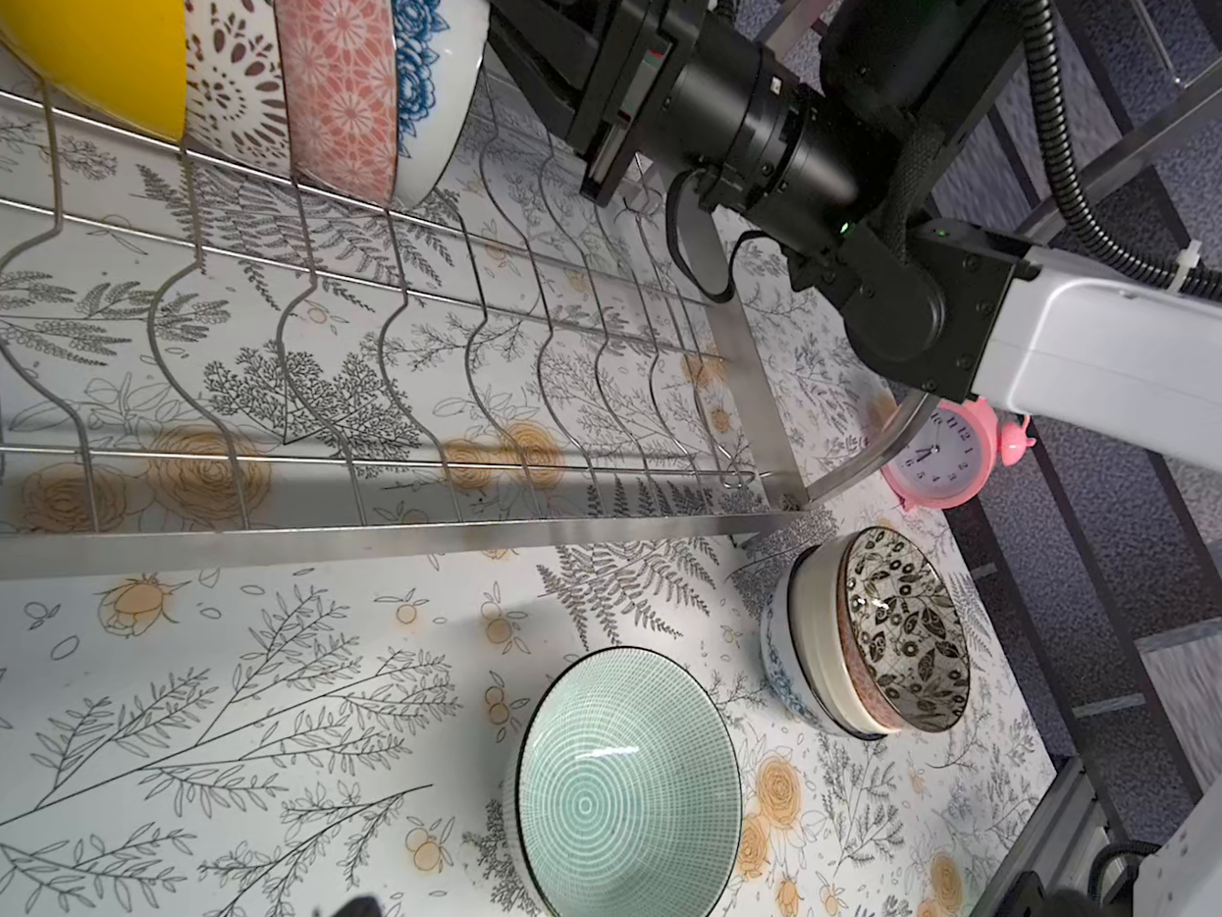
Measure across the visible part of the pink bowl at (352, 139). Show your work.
Physical size ≈ 3.8 cm
Edge pixels: (286, 87), (396, 77)
Size in pixels = √((396 - 286)² + (87 - 77)²) = 110 px
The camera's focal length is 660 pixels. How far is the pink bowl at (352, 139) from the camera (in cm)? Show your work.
Distance = focal length · physical size / size in pixels = 660 · 3.8 / 110 = 22.8 cm
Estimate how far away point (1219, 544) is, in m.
0.63
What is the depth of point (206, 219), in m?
0.29
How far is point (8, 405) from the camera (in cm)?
22.4
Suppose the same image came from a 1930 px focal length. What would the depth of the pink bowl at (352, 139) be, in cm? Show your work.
Distance = focal length · physical size / size in pixels = 1930 · 3.8 / 110 = 66.7 cm
